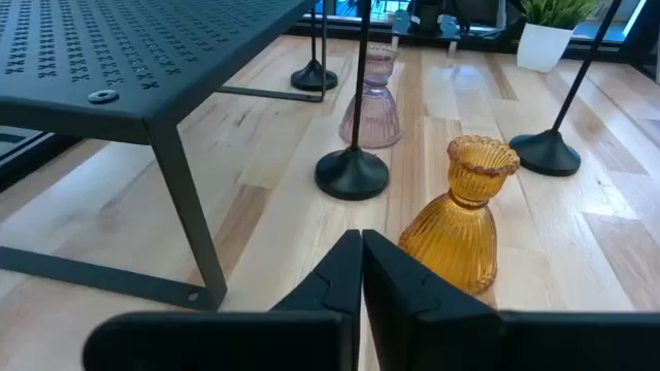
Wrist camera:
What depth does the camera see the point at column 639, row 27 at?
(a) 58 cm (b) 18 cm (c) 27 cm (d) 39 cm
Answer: a
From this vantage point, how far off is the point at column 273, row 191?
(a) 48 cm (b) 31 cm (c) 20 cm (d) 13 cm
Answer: b
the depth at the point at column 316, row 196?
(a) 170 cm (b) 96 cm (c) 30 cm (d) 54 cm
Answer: c
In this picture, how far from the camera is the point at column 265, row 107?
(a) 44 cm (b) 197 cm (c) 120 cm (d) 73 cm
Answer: a
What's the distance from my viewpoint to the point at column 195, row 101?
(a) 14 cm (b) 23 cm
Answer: a
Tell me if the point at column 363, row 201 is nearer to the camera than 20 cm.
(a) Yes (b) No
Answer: b
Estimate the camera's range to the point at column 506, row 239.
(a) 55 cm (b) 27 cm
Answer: b
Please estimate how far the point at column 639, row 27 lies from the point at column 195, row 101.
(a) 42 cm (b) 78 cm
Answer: b
